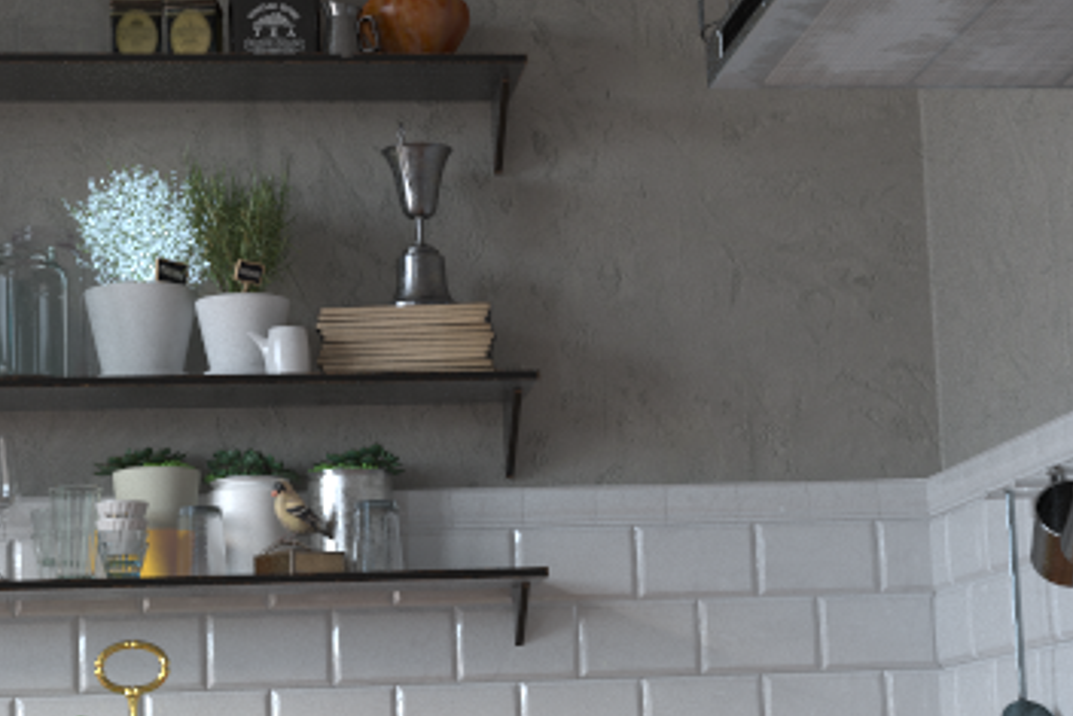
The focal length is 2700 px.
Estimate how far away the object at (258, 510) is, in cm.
411.4
